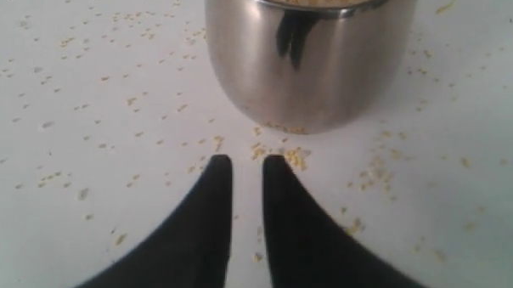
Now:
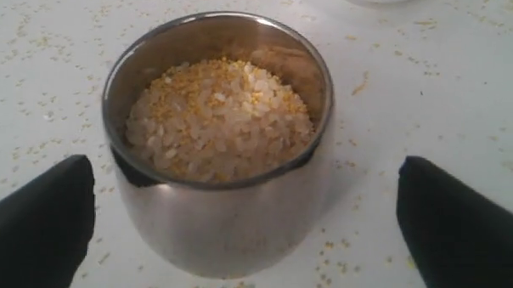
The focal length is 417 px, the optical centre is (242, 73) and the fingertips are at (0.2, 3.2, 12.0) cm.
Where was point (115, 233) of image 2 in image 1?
[194, 88]
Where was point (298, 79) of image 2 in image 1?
out of view
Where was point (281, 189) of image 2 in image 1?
[354, 32]
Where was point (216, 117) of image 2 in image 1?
out of view
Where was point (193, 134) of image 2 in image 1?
out of view
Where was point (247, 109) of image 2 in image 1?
out of view
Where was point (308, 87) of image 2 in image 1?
out of view
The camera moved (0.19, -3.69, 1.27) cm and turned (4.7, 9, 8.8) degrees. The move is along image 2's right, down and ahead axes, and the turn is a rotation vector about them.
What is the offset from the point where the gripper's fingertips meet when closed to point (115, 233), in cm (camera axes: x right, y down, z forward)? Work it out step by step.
Match in image 1: (194, 88)
Lens distortion: small
Corrected for the turn = (194, 88) rotated by (-4.7, -9, -8.8) degrees = (131, 136)
Parallax in y = 136 - 233 = -97 px
Pixels from centre = 136 - 73 = 63 px
Depth = (focal length · move down - pixels from centre · move ahead) / parallax = (417 · (-3.69) - 63 · 1.27) / (-97) = (-1538.73 - 80.01) / (-97) = -1618.74 / (-97) = 16.7 cm
Right of the camera = (x - centre x) · depth / focal length = (115 - 242) · 16.7 / 417 = -5.1 cm
Down from the camera = (y - centre y) · depth / focal length = (233 - 73) · 16.7 / 417 = 6.4 cm
Offset = (right, down, depth) - fingertips = (-5.1, 6.4, 16.7) - (0.2, 3.2, 12.0) = (-5.3, 3.2, 4.7) cm
Between the fingers? no
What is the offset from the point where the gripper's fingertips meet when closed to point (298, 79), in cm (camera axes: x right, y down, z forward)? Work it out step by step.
Match in image 1: out of view, so can't triangulate
Depth by eye ≈ 15.2 cm
Right of the camera = (x - centre x) · depth / focal length = (298 - 242) · 15.2 / 417 = 2.0 cm
Down from the camera = (y - centre y) · depth / focal length = (79 - 73) · 15.2 / 417 = 0.2 cm
Offset = (right, down, depth) - fingertips = (2.0, 0.2, 15.2) - (0.2, 3.2, 12.0) = (1.8, -3.0, 3.2) cm
Between the fingers? no
